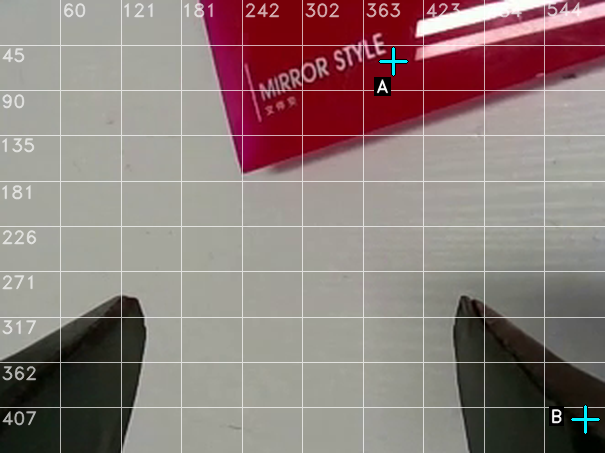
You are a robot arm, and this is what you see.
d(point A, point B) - 171 mm
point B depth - 84 mm
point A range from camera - 236 mm
